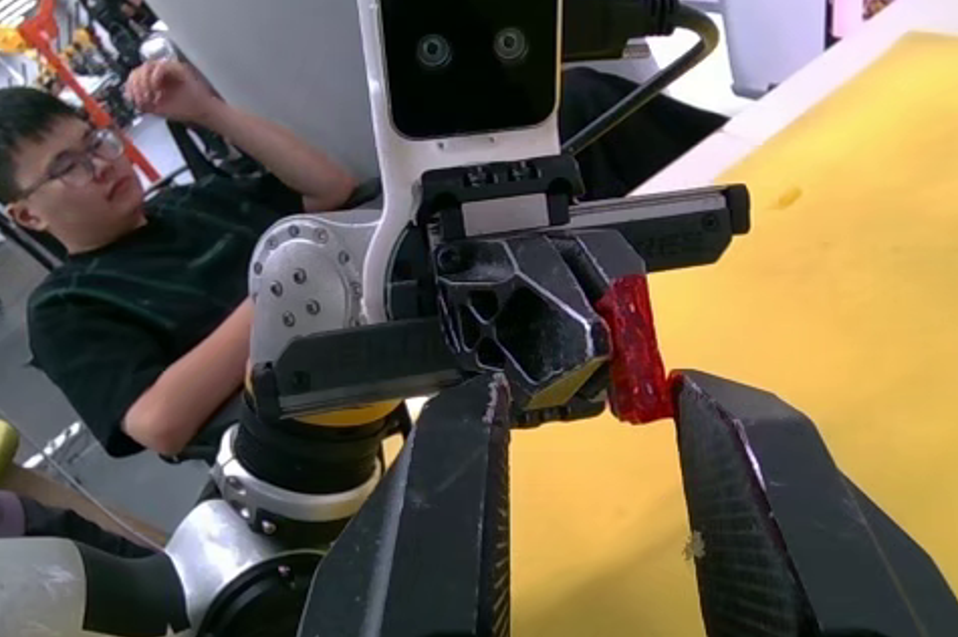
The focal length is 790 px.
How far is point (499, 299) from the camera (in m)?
0.145
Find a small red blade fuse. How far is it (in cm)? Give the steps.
Position in the image: (636, 351)
Opposite edges: (624, 277), (644, 423)
Size in the image = √((644 - 624)² + (423 - 277)²) = 147 px
Actual size ≈ 2.0 cm
Distance = focal length × actual size / size in the image = 790 × 2.0 / 147 = 10.7 cm
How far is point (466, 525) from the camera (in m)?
0.066
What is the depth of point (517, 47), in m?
0.185
